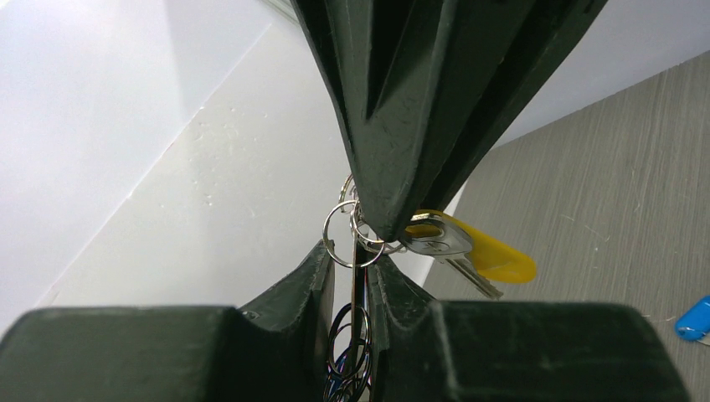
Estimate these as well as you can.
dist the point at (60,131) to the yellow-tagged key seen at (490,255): 764 mm
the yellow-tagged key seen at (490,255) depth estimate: 122 mm
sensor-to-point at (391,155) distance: 87 mm
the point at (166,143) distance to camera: 679 mm
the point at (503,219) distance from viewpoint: 650 mm
